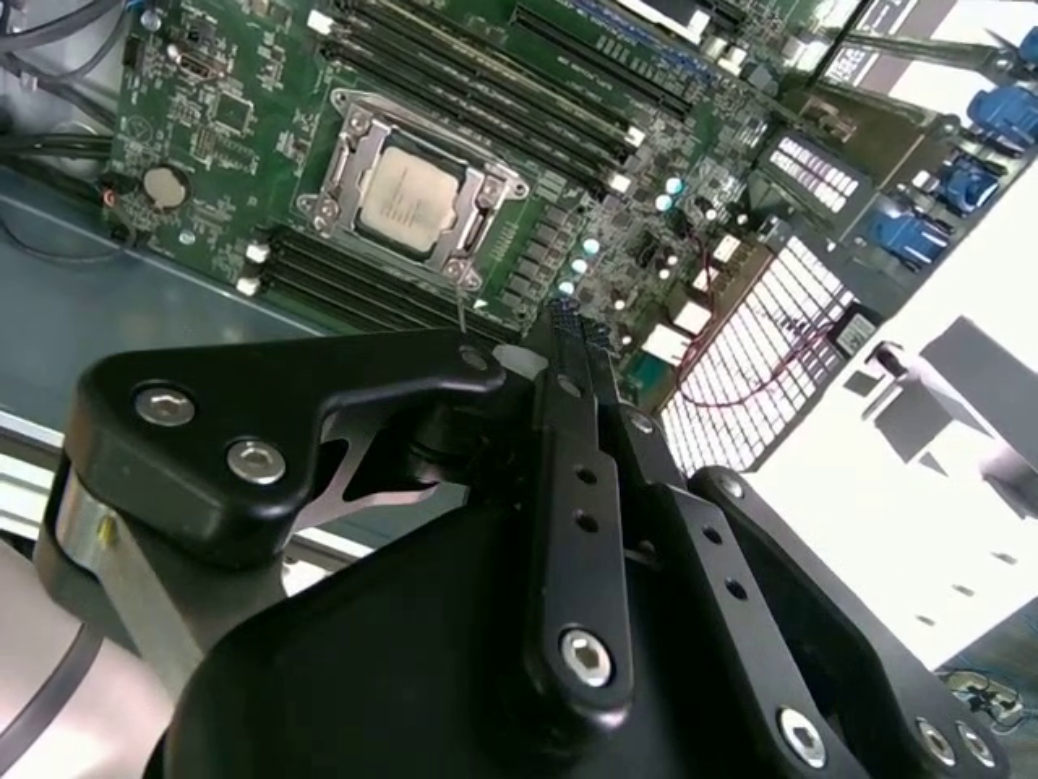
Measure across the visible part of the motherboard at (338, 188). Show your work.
True size ≈ 31.5 cm
Opposite edges: (115, 188), (743, 188)
Size in the image = 743 - 115 = 628 px
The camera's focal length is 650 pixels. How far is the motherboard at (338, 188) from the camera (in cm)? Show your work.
Distance from the camera = focal length · true size / size in the image = 650 · 31.5 / 628 = 32.6 cm
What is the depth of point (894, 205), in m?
0.208
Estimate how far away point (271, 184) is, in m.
0.323
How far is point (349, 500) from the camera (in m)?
0.100
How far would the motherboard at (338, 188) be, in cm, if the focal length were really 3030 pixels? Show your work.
Distance from the camera = focal length · true size / size in the image = 3030 · 31.5 / 628 = 152.0 cm
